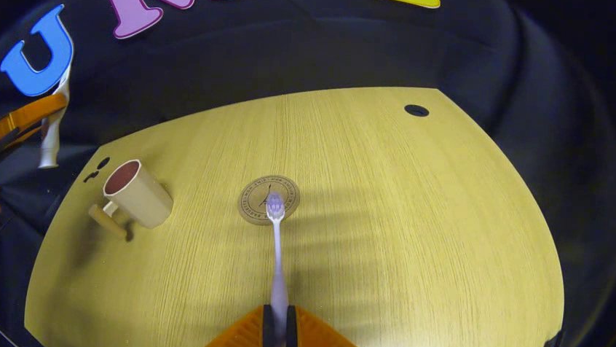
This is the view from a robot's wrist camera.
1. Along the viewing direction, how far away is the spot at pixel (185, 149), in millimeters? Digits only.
456
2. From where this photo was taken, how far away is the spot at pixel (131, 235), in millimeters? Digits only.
298
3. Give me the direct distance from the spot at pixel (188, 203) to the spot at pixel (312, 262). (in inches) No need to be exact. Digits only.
9
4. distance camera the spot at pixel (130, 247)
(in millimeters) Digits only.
279
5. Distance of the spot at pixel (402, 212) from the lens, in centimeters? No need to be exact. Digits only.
28
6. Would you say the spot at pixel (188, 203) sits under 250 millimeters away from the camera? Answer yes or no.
no
